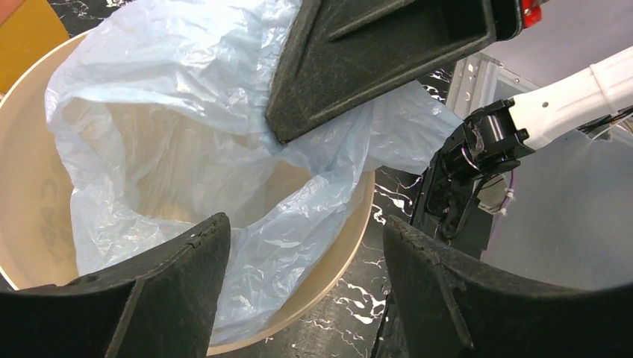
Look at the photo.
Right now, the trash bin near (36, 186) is 19.7 centimeters from the gripper tips.
